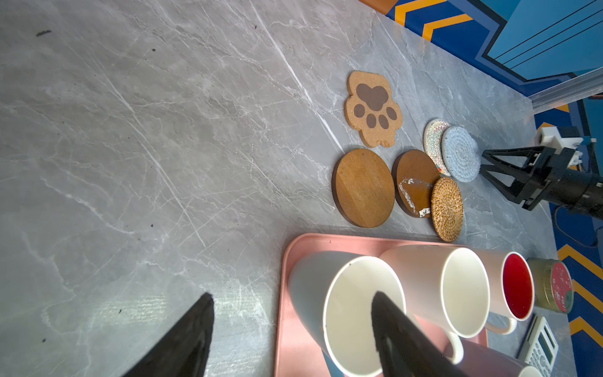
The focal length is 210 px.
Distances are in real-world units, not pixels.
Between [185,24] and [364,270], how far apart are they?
12.91 inches

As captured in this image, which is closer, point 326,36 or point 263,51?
point 263,51

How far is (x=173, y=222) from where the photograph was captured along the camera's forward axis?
0.218 meters

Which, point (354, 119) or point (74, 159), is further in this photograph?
point (354, 119)

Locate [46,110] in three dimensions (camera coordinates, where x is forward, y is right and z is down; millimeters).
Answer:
(193, -226, -64)

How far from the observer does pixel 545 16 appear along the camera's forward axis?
0.425 m

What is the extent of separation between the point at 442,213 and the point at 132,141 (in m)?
0.453

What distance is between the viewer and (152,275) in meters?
0.205

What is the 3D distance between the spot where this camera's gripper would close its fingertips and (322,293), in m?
0.081

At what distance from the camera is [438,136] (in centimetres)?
40.7

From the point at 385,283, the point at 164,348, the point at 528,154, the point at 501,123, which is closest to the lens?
the point at 164,348

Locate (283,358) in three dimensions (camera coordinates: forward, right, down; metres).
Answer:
(0.237, -0.012, 0.183)

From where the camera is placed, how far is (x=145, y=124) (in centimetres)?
22.1

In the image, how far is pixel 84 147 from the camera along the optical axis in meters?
0.199

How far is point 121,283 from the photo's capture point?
0.195 metres

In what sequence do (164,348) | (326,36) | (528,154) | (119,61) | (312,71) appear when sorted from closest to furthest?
(164,348) < (119,61) < (312,71) < (326,36) < (528,154)

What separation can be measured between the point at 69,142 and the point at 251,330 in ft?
0.816

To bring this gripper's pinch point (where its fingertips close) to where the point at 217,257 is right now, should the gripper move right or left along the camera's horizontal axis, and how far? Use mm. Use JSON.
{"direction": "left", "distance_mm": 82}

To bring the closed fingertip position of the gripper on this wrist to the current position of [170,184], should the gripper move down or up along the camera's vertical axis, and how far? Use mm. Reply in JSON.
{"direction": "up", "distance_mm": 51}

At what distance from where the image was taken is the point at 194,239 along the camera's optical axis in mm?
223

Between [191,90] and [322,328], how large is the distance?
0.259m

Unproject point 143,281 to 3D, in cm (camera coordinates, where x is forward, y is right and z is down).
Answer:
(20.2, -14.4, 8.6)

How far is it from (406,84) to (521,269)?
334 mm

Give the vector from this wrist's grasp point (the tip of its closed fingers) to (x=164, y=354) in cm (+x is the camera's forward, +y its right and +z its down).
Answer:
(-3.2, -3.7, -0.4)

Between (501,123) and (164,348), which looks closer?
(164,348)

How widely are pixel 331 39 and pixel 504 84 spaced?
545 mm

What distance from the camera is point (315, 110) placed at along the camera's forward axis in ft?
1.010
